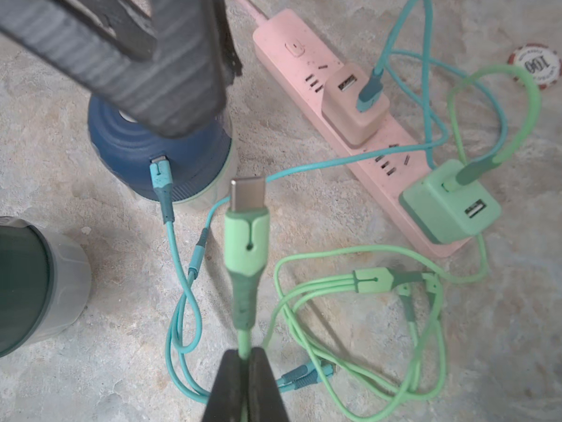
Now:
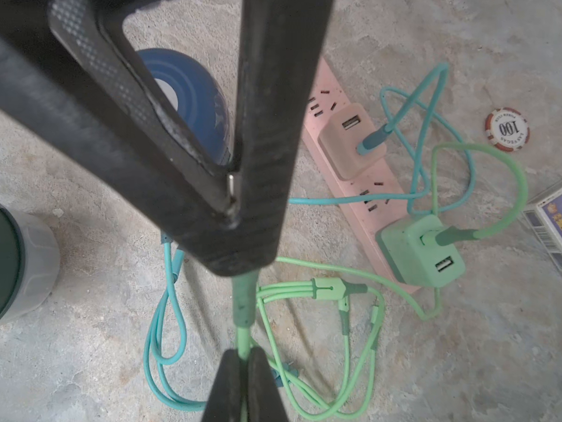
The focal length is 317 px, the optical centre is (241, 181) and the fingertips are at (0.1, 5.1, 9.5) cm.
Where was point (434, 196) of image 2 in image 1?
[459, 145]
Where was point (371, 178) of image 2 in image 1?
[385, 141]
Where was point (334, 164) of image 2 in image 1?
[341, 133]
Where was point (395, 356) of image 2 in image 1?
[448, 330]
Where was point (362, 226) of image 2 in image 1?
[383, 192]
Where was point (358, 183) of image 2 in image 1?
[371, 150]
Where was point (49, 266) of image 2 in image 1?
[80, 279]
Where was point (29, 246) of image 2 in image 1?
[59, 258]
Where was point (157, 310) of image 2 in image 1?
[178, 304]
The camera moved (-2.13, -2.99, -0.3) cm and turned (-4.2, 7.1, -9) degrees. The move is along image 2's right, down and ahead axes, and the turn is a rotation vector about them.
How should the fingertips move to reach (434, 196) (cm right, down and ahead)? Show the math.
Same point in image 1: (459, 145)
Lens distortion: small, but non-square pixels can throw off triangulation
Depth by eye ~ 26.8 cm
Right of the camera ~ 16.4 cm
Down from the camera ~ 1.1 cm
Offset = (right, down, depth) - fingertips = (16.4, 1.1, 26.8) - (0.1, 5.1, 9.5) = (16.3, -4.0, 17.3) cm
Between the fingers? no
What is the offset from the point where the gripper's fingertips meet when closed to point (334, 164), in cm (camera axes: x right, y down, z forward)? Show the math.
Same point in image 1: (341, 133)
Lens distortion: small
Without the rotation = (341, 133) rotated by (4.2, -7.1, 9) degrees = (308, 124)
Disparity in y = 124 - 164 = -40 px
Pixels from centre = 124 - 181 = -57 px
Depth = (focal length * move down - pixels from centre * move ahead) / disparity = (317 * (-2.99) - (-57) * (-0.3)) / (-40) = (-947.83 - 17.1) / (-40) = -964.93 / (-40) = 24.1 cm
Right of the camera = (x - centre x) * depth / focal length = (334 - 241) * 24.1 / 317 = 7.1 cm
Down from the camera = (y - centre y) * depth / focal length = (164 - 181) * 24.1 / 317 = -1.3 cm
Offset = (right, down, depth) - fingertips = (7.1, -1.3, 24.1) - (0.1, 5.1, 9.5) = (7.0, -6.4, 14.6) cm
Between the fingers? no
